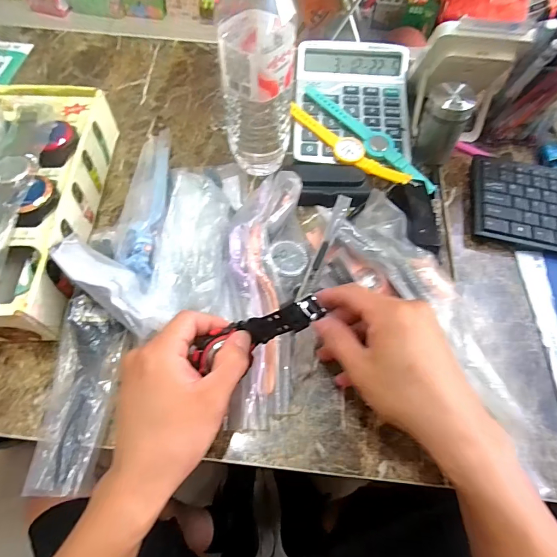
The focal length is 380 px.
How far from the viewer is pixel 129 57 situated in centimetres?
55.7

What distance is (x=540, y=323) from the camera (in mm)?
371

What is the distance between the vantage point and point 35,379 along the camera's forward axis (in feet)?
1.09

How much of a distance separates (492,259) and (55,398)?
0.45m

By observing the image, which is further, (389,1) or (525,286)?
(389,1)

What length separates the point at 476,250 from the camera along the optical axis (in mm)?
409

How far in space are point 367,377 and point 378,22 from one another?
228.2cm

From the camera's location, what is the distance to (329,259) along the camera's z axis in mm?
357

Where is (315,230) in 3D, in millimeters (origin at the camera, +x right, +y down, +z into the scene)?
(41, -53, 415)

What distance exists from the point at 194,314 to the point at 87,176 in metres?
0.21

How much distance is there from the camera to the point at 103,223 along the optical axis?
1.361 ft

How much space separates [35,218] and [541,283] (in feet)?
1.67

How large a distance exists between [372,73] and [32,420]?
1.781ft

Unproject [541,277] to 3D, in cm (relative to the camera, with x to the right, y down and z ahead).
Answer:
(27.9, -0.1, 39.7)

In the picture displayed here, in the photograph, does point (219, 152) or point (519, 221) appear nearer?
point (519, 221)

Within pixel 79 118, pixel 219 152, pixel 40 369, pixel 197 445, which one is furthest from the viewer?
pixel 219 152

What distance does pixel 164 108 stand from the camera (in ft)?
1.67

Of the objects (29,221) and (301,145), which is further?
(301,145)

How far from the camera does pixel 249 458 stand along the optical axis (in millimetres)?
309

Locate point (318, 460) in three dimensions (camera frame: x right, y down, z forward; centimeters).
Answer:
(3.2, 14.9, 30.8)

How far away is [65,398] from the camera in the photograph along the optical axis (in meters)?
0.32

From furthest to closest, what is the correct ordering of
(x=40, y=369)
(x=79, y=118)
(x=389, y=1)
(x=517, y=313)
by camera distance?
(x=389, y=1)
(x=79, y=118)
(x=517, y=313)
(x=40, y=369)

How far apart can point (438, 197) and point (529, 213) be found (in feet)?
0.32
